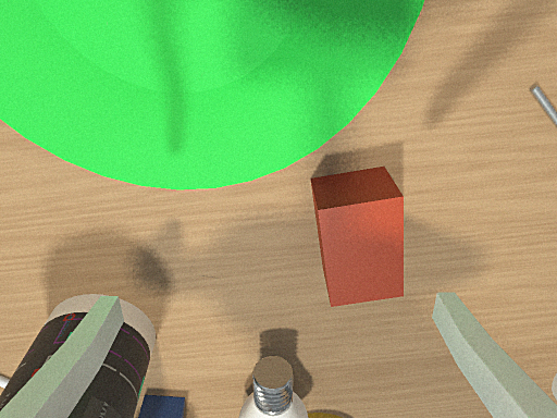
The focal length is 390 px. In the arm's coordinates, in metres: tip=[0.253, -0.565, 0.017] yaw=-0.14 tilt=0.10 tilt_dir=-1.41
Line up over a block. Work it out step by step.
Block: at (360, 235)
Where the gripper would land: (272, 187)
Error right in the image: about 0.041 m
Error up in the image: about -0.009 m
Image right, in the arm's axes = (cos(yaw), sin(yaw)) = (cos(-0.14), sin(-0.14)) = (0.990, -0.140)
Image up, in the arm's axes = (-sin(yaw), cos(yaw)) = (0.140, 0.990)
Move = error right * image right + error up * image up = 0.041 * (0.990, -0.140) + (-0.009) * (0.140, 0.990) = (0.039, -0.015) m
Goal = tip + move = (0.253, -0.565) + (0.039, -0.015) = (0.292, -0.580) m
Distance to move = sqrt(0.039^2 + (-0.015)^2) = 0.042 m
Lined up before moving (within 0.02 m)? 0.042 >= 0.02, so no
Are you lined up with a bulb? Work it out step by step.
Bulb: at (273, 392)
Where the gripper would land: (272, 187)
Error right in the image: about -0.002 m
Error up in the image: about -0.121 m
Image right, in the arm's axes = (cos(yaw), sin(yaw)) = (cos(-0.14), sin(-0.14)) = (0.990, -0.140)
Image up, in the arm's axes = (-sin(yaw), cos(yaw)) = (0.140, 0.990)
Move = error right * image right + error up * image up = -0.002 * (0.990, -0.140) + (-0.121) * (0.140, 0.990) = (-0.019, -0.120) m
Goal = tip + move = (0.253, -0.565) + (-0.019, -0.120) = (0.234, -0.685) m
Distance to move = sqrt((-0.019)^2 + (-0.120)^2) = 0.121 m
Lined up (within 0.02 m)? 0.121 >= 0.02, so no
